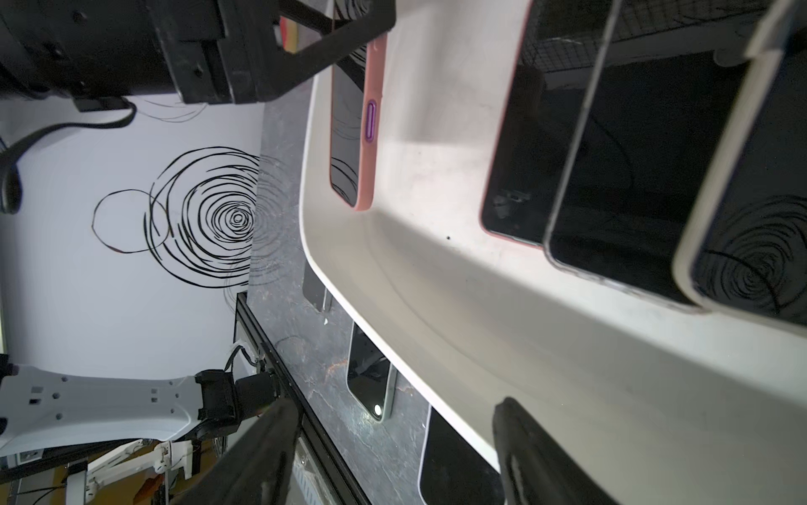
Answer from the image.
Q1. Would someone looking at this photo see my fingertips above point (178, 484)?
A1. yes

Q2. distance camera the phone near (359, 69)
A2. about 153 millimetres

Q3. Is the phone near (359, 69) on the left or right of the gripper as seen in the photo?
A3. left

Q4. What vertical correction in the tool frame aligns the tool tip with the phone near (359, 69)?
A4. up: 102 millimetres

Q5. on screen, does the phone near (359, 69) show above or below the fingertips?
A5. above

